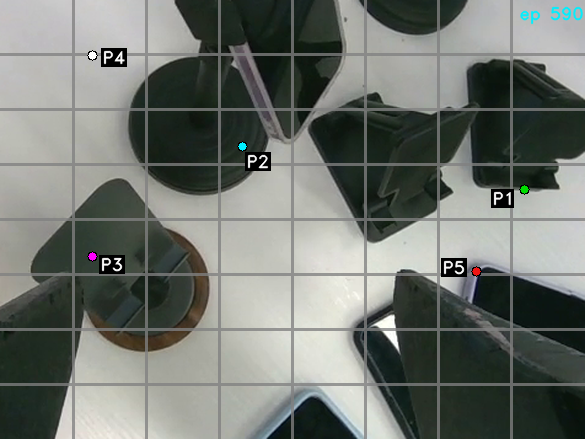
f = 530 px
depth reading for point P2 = 41.8 cm
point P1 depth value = 48.2 cm
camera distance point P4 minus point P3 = 13.8 cm
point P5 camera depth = 45.5 cm
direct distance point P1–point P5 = 8.9 cm
